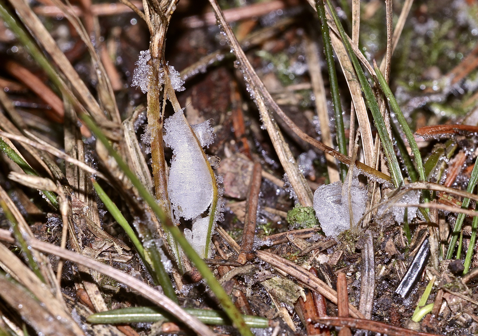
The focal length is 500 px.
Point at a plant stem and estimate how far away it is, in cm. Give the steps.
Location: (164, 317)
Edge pixels: (89, 315), (267, 319)
Size in pixels = sqrt((267 - 89)^2 + (319 - 315)^2) = 178 px
Physical size ≈ 1.6 cm
Distance = focal length * physical size / size in pixels = 500 * 1.6 / 178 = 4.5 cm
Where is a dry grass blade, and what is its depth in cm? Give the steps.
Location: (355, 99)
Edge pixels: (334, 34), (372, 165)
Size in pixels = sqrt((372 - 334)^2 + (165 - 34)^2) = 136 px
Physical size ≈ 1.5 cm
Distance = focal length * physical size / size in pixels = 500 * 1.5 / 136 = 5.5 cm
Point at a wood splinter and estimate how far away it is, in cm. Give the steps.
Location: (251, 216)
Edge pixels: (243, 264), (257, 162)
Size in pixels = sqrt((257 - 243)^2 + (264 - 162)^2) = 103 px
Physical size ≈ 1.1 cm
Distance = focal length * physical size / size in pixels = 500 * 1.1 / 103 = 5.3 cm
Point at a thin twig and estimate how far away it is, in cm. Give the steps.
Location: (321, 103)
Edge pixels: (306, 36), (335, 181)
Size in pixels = sqrt((335 - 306)^2 + (181 - 36)^2) = 148 px
Physical size ≈ 2.0 cm
Distance = focal length * physical size / size in pixels = 500 * 2.0 / 148 = 6.8 cm
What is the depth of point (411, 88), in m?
0.07
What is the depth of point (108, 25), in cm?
7.6
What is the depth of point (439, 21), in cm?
7.7
